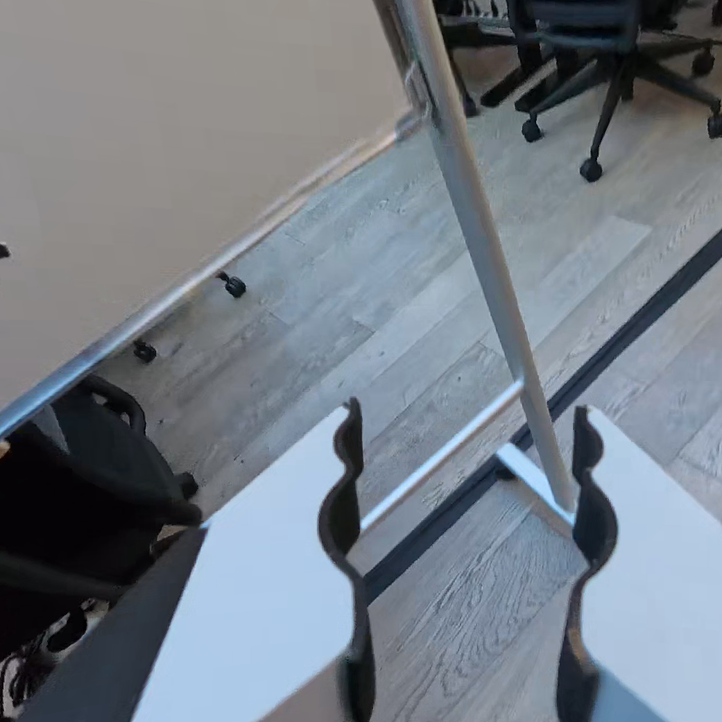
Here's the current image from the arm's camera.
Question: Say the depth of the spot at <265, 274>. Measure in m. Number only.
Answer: 2.357

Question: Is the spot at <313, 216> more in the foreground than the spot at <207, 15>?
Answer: no

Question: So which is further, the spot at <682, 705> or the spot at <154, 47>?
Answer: spot at <154, 47>

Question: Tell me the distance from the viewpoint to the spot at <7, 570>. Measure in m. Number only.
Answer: 0.889

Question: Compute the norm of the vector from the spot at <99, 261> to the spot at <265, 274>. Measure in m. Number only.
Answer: 1.886

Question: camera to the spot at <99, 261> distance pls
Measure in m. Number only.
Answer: 0.490

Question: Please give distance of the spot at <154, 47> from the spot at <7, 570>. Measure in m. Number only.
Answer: 0.769

